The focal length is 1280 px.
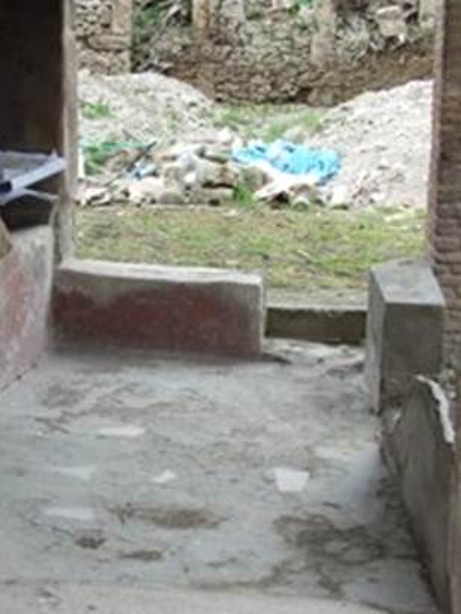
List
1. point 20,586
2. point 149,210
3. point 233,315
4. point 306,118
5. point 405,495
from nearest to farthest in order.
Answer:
point 20,586 < point 405,495 < point 233,315 < point 149,210 < point 306,118

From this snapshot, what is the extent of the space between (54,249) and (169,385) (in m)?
1.08

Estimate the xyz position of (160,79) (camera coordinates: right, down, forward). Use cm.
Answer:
(-93, -300, 1674)

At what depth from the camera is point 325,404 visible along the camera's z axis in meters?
5.95

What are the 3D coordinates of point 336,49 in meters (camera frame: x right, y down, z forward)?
(1.51, -3.69, 18.37)

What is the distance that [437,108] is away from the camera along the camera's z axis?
6979 millimetres

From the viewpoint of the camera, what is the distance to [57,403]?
5.75 m

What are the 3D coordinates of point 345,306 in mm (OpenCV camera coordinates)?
(636, -6, 7175)

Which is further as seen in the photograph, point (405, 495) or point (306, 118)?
point (306, 118)

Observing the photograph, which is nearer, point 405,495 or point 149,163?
point 405,495

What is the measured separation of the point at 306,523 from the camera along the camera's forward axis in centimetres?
446

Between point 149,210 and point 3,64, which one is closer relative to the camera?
point 3,64

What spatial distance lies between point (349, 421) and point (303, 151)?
8569mm

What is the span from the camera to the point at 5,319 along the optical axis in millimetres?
5800

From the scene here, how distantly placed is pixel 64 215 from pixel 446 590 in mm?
3876

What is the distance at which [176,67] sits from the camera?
18.7 m

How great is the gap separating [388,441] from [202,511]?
0.87 metres

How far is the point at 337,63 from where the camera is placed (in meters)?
18.4

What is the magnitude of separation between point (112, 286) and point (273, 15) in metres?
13.0

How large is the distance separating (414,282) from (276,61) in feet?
43.0

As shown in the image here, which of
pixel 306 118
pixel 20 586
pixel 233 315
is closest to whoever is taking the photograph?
pixel 20 586

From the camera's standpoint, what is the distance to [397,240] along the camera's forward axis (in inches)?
397

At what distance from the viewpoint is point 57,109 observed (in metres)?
6.68
